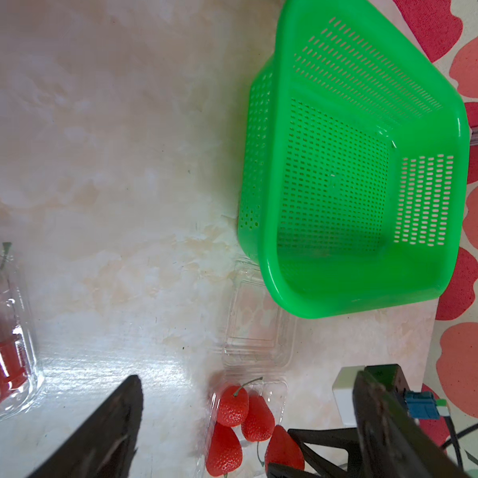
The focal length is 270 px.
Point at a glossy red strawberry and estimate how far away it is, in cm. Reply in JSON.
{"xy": [226, 455], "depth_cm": 27.0}
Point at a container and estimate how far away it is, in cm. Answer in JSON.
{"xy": [356, 160], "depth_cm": 39.7}
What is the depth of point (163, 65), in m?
0.239
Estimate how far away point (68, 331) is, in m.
0.213
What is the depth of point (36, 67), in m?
0.191
